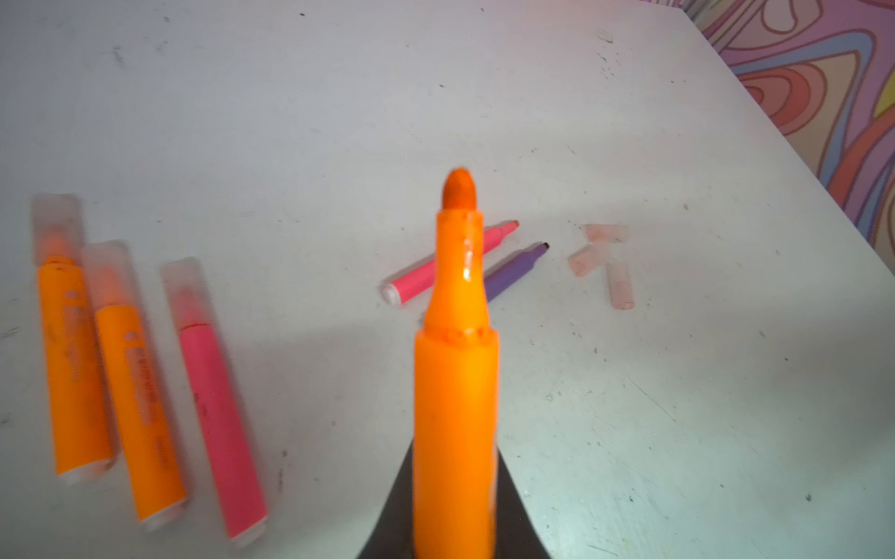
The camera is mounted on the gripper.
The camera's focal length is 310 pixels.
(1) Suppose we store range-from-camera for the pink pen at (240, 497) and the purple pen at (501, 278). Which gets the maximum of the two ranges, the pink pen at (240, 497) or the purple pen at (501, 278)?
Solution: the purple pen
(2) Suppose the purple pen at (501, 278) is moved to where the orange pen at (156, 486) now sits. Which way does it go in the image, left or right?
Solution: left
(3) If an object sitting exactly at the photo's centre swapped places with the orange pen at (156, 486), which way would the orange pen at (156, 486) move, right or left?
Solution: right
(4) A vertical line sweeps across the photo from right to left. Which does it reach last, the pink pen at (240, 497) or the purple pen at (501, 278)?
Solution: the pink pen
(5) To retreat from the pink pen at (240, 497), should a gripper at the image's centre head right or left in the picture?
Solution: right
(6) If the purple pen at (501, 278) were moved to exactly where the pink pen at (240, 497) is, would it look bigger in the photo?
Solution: yes
